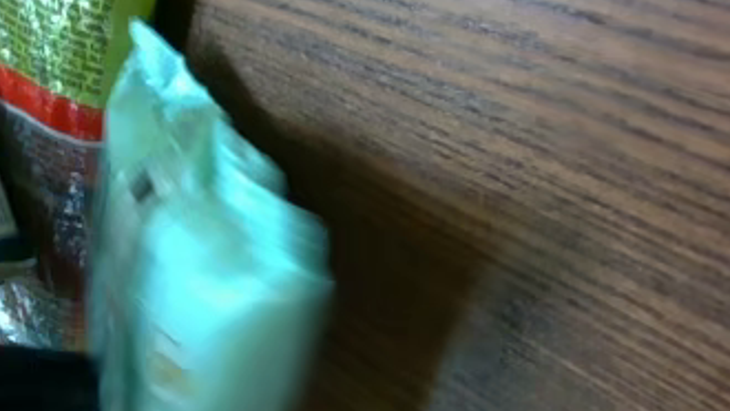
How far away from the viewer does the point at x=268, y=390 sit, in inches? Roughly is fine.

5 inches.

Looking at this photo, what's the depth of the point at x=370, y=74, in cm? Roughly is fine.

The camera is 13 centimetres from the point at x=370, y=74.

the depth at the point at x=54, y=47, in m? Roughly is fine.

0.15 metres from the camera.

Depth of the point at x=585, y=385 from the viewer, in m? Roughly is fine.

Its depth is about 0.11 metres.

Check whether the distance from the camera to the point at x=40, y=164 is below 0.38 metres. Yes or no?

yes

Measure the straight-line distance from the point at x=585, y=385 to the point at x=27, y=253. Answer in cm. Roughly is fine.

Estimated: 13 centimetres.

